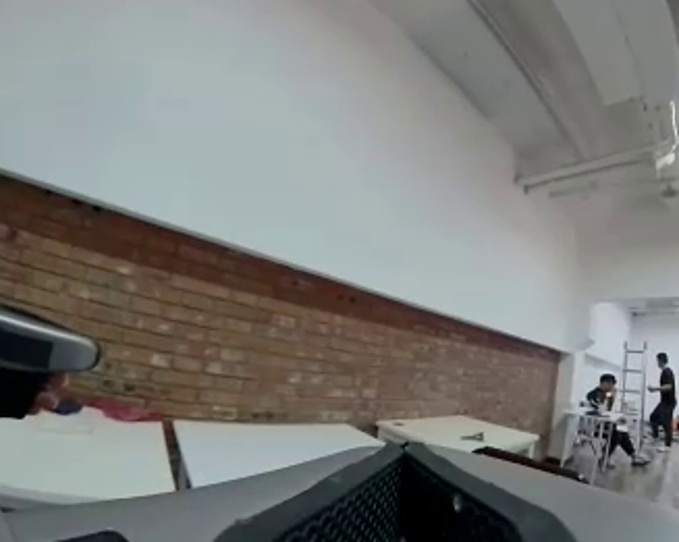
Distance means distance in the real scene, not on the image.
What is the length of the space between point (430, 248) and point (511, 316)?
3.376ft

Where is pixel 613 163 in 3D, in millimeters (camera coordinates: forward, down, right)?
(1747, -873, 2000)

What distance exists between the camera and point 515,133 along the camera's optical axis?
2.31 meters

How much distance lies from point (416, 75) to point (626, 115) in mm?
1835

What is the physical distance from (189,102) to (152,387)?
1027 mm

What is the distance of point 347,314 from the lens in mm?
1542

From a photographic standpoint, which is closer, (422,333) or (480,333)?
(422,333)

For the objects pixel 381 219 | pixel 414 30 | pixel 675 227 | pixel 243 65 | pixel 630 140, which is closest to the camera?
pixel 243 65

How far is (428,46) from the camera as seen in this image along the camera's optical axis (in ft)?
5.95

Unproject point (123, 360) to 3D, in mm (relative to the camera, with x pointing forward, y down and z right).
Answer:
(1018, 298, -777)

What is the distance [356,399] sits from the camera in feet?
4.96

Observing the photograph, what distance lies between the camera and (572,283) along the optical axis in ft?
9.90

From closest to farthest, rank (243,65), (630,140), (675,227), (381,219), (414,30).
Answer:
1. (243,65)
2. (381,219)
3. (414,30)
4. (630,140)
5. (675,227)

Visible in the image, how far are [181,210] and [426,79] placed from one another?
1684 mm

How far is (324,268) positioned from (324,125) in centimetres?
65.2

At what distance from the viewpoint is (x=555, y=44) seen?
157.3 cm

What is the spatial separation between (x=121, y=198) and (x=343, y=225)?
2.818 feet

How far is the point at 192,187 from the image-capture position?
1.07 m

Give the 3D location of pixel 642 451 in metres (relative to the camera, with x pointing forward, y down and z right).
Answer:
(2.664, 2.522, 4.126)

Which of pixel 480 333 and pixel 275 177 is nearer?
pixel 275 177

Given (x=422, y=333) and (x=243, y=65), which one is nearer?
(x=243, y=65)

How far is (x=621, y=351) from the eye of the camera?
3.71 m

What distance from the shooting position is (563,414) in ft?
9.17
